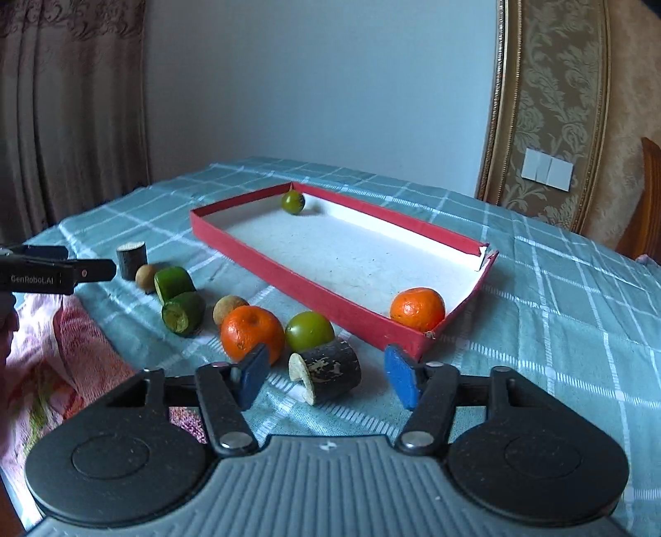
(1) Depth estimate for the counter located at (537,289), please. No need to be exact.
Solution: 0.32 m
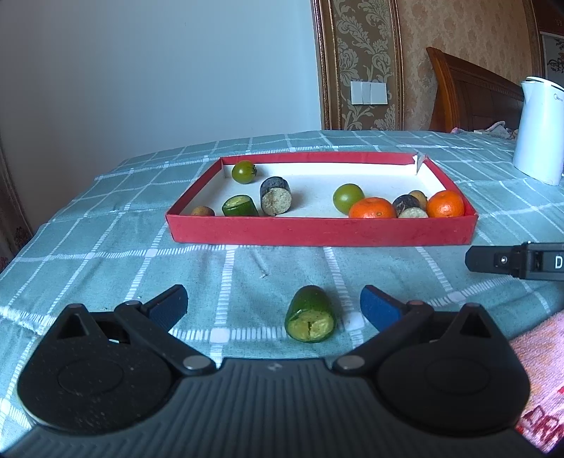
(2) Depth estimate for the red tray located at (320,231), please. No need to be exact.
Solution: 0.23 m
